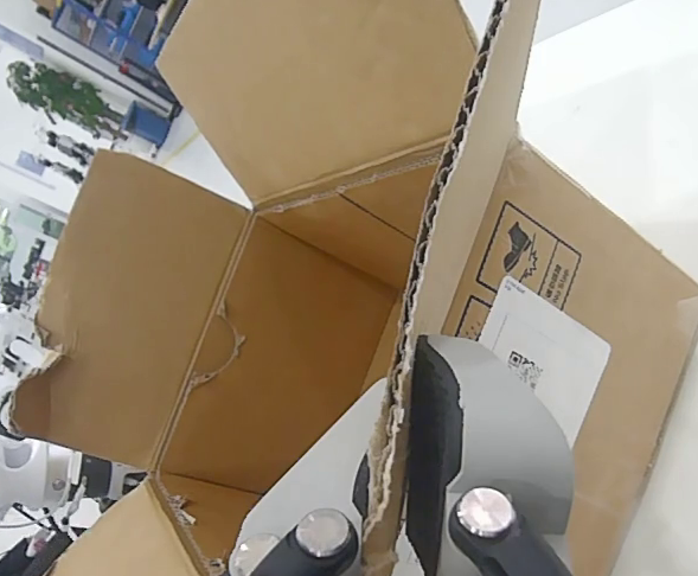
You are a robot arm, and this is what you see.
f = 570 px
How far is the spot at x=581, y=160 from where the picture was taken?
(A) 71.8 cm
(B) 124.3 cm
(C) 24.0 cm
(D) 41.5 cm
(D)
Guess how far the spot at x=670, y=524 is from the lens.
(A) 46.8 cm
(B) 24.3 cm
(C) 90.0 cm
(B)
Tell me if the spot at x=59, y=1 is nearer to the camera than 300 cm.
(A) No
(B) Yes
(A)
